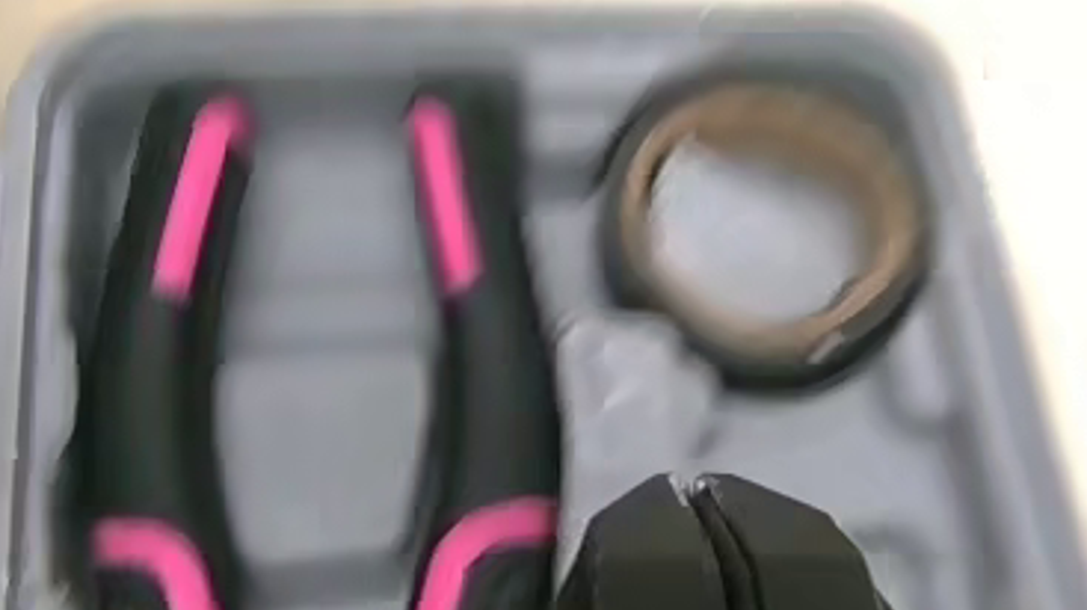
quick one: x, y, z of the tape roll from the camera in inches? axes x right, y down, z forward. 1.1, -1.6, 6.2
